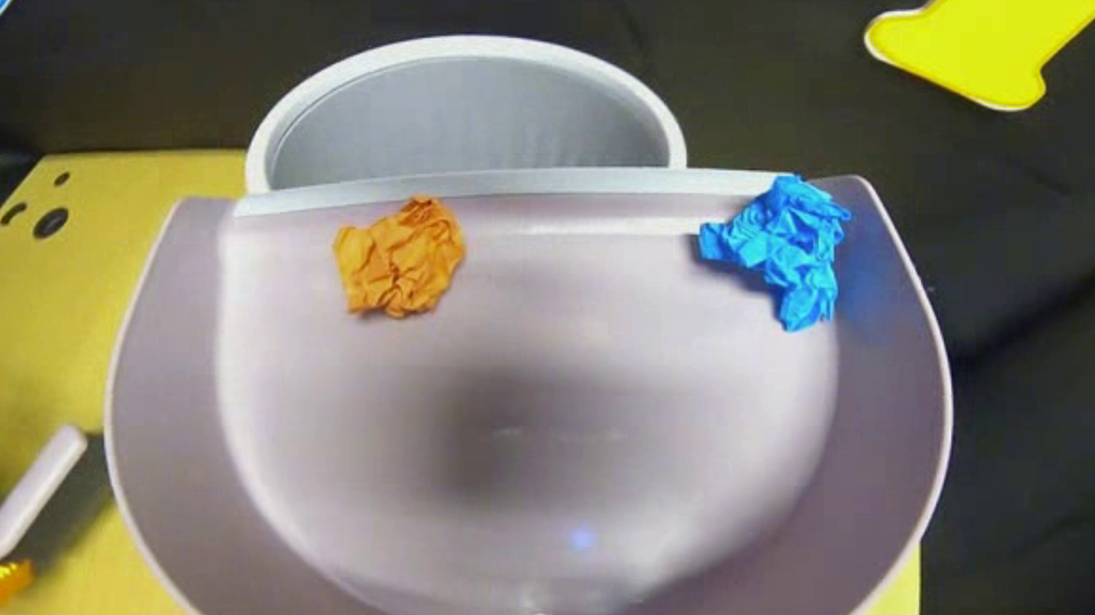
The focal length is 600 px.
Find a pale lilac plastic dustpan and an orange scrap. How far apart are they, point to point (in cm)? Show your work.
Pale lilac plastic dustpan: pixel (526, 509), depth ≈ 15.5 cm
Orange scrap: pixel (399, 254), depth ≈ 16.3 cm
Difference across the image ≈ 8.6 cm
Depth difference = 16.3 − 15.5 = 0.8 cm
Total distance = √(difference across the image² + depth difference²) = √(8.6² + 0.8²) = 8.6 cm
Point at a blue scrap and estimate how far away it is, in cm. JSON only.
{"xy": [778, 241], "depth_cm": 15.4}
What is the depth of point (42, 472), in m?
0.313
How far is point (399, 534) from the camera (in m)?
0.152
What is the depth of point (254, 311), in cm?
16.7
